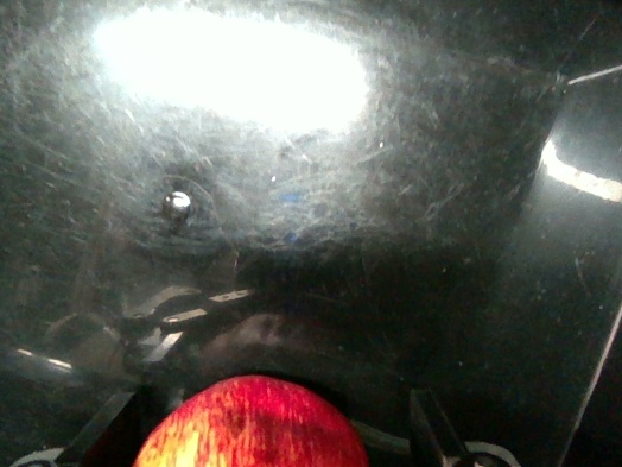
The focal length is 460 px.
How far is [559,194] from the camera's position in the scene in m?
0.147

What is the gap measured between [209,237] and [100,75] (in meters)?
0.060

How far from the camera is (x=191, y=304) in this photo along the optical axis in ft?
0.490

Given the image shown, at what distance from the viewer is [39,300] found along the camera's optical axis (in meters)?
0.148

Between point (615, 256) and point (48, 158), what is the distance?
18.5cm

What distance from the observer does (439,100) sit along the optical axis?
143 mm

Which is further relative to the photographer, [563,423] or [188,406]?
[563,423]

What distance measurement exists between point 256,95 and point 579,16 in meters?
0.103

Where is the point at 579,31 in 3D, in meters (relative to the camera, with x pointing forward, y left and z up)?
(0.141, -0.083, 0.063)

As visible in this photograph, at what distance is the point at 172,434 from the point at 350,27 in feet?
0.407

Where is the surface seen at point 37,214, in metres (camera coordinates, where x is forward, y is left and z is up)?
(0.145, 0.087, 0.006)

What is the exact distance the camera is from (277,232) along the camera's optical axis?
14.7cm

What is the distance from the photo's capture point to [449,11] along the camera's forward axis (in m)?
0.140

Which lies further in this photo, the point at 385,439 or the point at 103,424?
the point at 385,439

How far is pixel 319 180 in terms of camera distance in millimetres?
145

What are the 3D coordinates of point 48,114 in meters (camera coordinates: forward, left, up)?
(0.141, 0.082, 0.037)

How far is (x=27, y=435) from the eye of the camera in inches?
6.05

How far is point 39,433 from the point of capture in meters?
0.154

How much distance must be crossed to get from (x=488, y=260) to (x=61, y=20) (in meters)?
0.153

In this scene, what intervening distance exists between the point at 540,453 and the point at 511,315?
0.050m
